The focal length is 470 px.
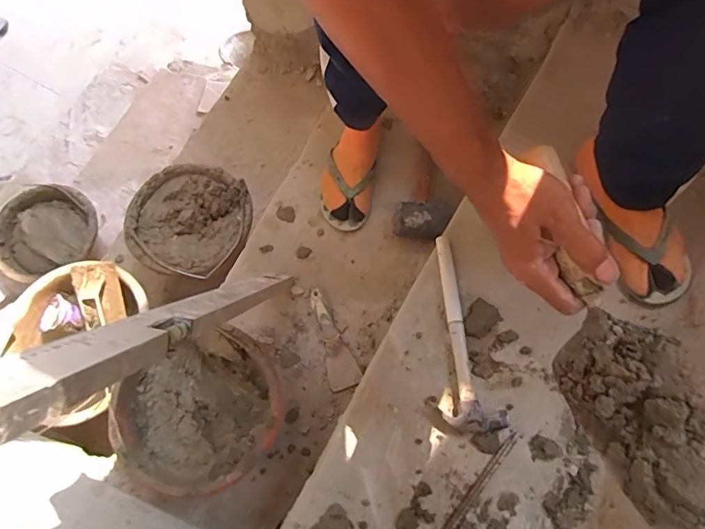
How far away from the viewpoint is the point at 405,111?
0.369m

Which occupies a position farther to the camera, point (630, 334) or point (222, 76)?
point (222, 76)

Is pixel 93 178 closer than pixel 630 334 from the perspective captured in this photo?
No

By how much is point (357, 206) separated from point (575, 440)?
0.555m

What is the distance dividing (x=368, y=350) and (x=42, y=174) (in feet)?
4.421

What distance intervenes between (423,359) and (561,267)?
1.024 ft

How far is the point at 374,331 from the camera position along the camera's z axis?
0.848 metres

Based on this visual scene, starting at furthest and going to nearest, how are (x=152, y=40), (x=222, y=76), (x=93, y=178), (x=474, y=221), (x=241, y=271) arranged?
(x=152, y=40), (x=222, y=76), (x=93, y=178), (x=241, y=271), (x=474, y=221)

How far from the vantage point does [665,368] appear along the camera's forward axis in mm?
349

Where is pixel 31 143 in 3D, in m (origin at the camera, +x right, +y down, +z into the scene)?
(-1.236, -0.466, 1.814)

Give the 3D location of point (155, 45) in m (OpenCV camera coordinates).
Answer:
(-0.800, -0.889, 1.920)

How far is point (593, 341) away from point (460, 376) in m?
0.266

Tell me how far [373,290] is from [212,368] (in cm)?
31.6

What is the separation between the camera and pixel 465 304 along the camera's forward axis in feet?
2.266

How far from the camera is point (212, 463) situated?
2.218ft

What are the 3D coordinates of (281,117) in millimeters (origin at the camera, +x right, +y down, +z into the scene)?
(-185, -382, 1223)

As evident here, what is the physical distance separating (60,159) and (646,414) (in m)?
1.763

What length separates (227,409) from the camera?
74.1 centimetres

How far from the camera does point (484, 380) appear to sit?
64.5 centimetres

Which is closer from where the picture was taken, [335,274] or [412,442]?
[412,442]

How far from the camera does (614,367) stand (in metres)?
0.359

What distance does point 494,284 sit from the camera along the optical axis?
27.69 inches

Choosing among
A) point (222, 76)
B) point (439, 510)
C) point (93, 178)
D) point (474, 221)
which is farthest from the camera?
point (222, 76)
